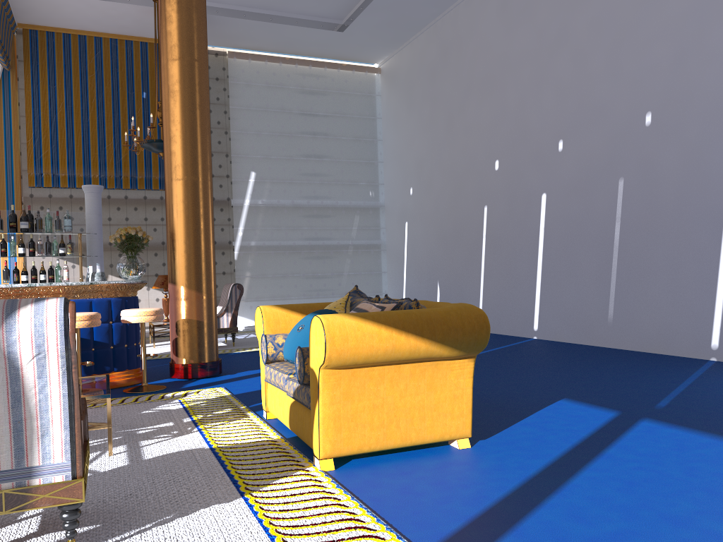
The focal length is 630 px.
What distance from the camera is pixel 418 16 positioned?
38.4 ft

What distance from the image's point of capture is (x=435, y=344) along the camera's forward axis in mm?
3387

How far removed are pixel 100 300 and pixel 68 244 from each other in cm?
131

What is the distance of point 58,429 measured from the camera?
2.25 m

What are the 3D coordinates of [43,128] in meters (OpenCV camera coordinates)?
(-6.11, -2.76, 11.55)

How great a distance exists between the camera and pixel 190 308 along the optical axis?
21.6ft

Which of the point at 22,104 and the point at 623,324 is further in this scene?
the point at 22,104

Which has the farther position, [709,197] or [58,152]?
[58,152]

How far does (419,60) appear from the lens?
1255cm

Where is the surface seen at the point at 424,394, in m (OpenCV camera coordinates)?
(0.28, 0.66, 3.53)

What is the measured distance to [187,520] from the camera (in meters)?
2.67

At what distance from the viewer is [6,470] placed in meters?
2.19

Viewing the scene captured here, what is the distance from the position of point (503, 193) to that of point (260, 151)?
557 cm

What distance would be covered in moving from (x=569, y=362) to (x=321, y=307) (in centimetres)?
339

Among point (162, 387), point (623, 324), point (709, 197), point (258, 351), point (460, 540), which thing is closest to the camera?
point (460, 540)

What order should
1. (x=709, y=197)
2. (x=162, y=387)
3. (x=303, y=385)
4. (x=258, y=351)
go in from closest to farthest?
(x=303, y=385) < (x=162, y=387) < (x=709, y=197) < (x=258, y=351)

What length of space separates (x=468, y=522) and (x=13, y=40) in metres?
12.5

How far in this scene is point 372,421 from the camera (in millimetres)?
3415

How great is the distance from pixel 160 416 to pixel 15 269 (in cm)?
319

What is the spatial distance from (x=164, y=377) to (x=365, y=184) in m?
8.18

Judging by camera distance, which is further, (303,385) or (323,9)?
(323,9)

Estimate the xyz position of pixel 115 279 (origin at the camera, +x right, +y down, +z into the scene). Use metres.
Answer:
(-5.03, 0.04, 12.15)

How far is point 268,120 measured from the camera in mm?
13225
